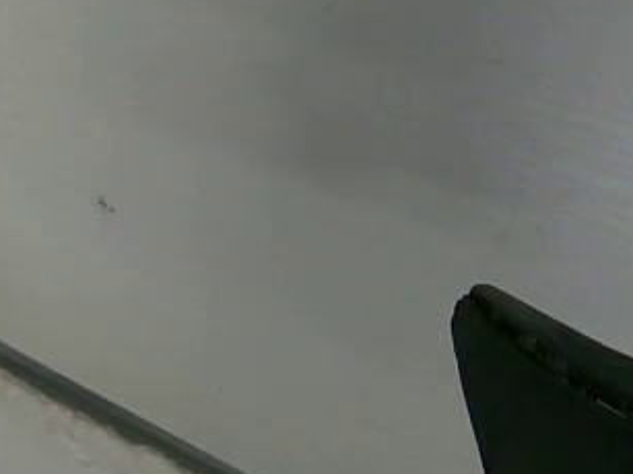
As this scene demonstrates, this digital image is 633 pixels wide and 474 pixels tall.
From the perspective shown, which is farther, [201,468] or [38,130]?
[201,468]

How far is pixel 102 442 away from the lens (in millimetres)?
412

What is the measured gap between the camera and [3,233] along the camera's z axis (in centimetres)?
37.4

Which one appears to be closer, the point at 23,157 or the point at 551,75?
the point at 551,75

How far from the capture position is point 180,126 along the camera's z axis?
0.304 m

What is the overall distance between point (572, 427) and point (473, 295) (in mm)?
41

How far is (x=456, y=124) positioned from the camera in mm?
262

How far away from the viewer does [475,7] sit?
0.795ft

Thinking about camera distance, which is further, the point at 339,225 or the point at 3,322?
the point at 3,322

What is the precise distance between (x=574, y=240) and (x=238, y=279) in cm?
12.9

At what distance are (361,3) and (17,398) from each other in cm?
29.2

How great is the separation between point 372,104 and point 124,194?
119mm

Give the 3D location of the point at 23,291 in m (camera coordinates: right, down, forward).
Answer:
(-0.144, 0.027, 0.388)

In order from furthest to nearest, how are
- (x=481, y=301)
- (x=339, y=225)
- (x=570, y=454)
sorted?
(x=339, y=225)
(x=481, y=301)
(x=570, y=454)

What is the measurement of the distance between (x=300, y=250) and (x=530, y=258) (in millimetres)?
83

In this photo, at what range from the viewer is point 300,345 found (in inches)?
13.09

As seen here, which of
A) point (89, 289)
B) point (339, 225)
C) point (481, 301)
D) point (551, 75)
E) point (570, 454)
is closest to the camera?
point (570, 454)

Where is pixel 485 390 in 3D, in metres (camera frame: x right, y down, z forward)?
(0.027, 0.025, 0.138)

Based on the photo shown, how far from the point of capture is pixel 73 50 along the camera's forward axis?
12.07 inches

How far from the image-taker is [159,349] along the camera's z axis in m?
0.367

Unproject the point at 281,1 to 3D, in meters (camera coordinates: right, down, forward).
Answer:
(-0.012, -0.078, 0.264)

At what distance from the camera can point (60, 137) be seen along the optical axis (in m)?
0.331

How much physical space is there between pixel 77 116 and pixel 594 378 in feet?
0.866
